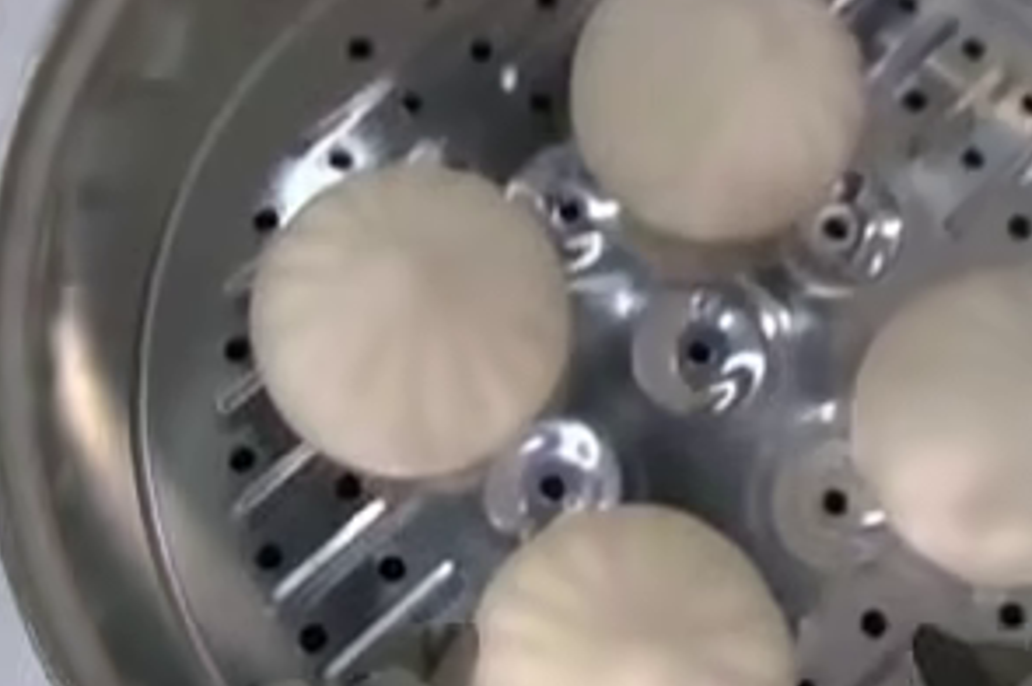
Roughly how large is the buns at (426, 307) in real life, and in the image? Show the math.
Real span ≈ 7.6 cm
Opposite edges: (299, 435), (526, 208)
Span in pixels = √((526 - 299)² + (435 - 208)²) = 321 px
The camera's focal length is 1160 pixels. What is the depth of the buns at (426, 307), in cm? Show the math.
Distance = focal length · real span / span in pixels = 1160 · 7.6 / 321 = 27.5 cm
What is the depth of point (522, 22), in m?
0.328
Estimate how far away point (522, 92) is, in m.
0.324
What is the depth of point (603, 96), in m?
0.295
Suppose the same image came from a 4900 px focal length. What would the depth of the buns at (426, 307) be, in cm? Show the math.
Distance = focal length · real span / span in pixels = 4900 · 7.6 / 321 = 116.0 cm
